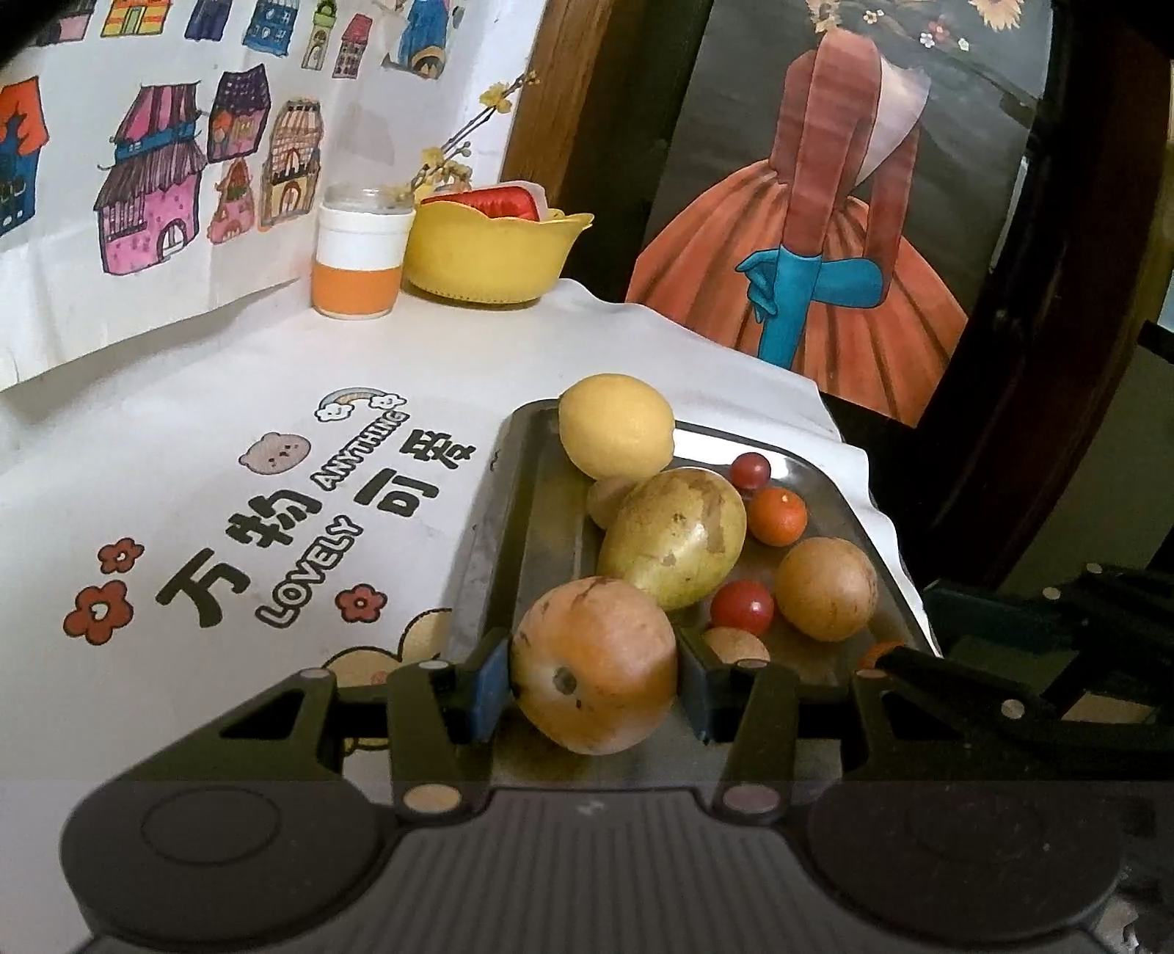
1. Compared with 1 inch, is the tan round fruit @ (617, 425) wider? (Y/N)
Y
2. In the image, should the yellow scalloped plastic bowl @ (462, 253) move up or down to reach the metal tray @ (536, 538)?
Down
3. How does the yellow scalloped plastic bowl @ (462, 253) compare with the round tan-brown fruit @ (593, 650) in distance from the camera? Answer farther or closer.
Farther
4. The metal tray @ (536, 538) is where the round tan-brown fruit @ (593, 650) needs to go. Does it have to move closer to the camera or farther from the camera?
Farther
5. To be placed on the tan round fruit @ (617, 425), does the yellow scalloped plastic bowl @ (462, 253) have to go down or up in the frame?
Down
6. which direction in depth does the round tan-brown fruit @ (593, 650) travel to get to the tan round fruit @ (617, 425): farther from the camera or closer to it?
Farther
